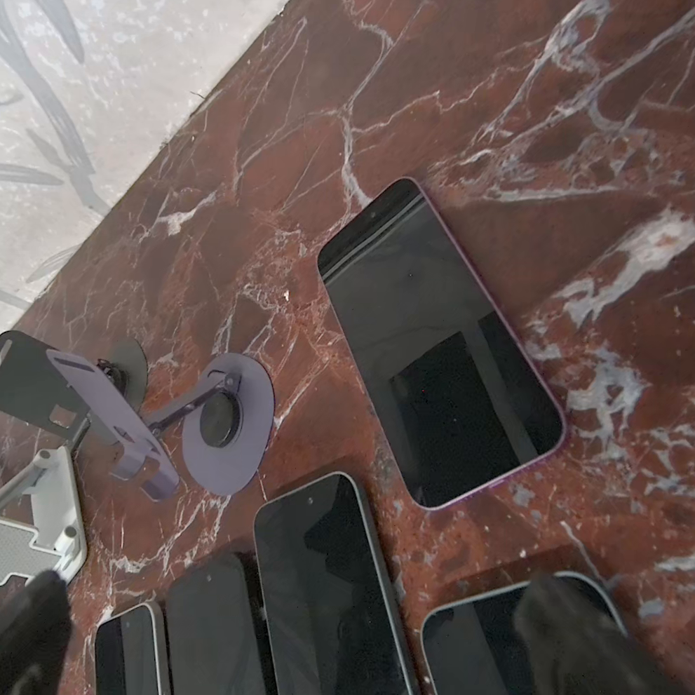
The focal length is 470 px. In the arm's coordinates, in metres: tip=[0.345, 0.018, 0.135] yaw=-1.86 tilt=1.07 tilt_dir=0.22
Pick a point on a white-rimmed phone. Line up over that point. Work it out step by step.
White-rimmed phone: pixel (477, 657)
Going straight down, the gripper lands at: (514, 572)
Gap right in the picture ≈ -0.015 m
Gap up in the picture ≈ -0.027 m
Picture right, in the arm's axes = (cos(yaw), sin(yaw)) = (cos(-1.86), sin(-1.86)) = (-0.285, -0.958)
Picture up, in the arm's axes = (-sin(yaw), cos(yaw)) = (0.958, -0.285)
Move = gap right · picture right + gap up · picture up = -0.015 · (-0.285, -0.958) + (-0.027) · (0.958, -0.285) = (-0.022, 0.022) m
Goal = tip + move = (0.345, 0.018) + (-0.022, 0.022) = (0.323, 0.040) m
Distance to move = √((-0.022)² + 0.022²) = 0.031 m
Lined up already (within 0.02 m)? 0.031 ≥ 0.02, so no
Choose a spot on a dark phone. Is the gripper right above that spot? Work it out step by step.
Dark phone: pixel (468, 412)
Going straight down, the gripper lands at: (514, 572)
Gap right in the picture ≈ -0.006 m
Gap up in the picture ≈ 0.058 m
Picture right, in the arm's axes = (cos(yaw), sin(yaw)) = (cos(-1.86), sin(-1.86)) = (-0.285, -0.958)
Picture up, in the arm's axes = (-sin(yaw), cos(yaw)) = (0.958, -0.285)
Move = gap right · picture right + gap up · picture up = -0.006 · (-0.285, -0.958) + 0.058 · (0.958, -0.285) = (0.057, -0.011) m
Goal = tip + move = (0.345, 0.018) + (0.057, -0.011) = (0.402, 0.007) m
Distance to move = √(0.057² + (-0.011)²) = 0.058 m
Lined up (within 0.02 m)? 0.058 ≥ 0.02, so no
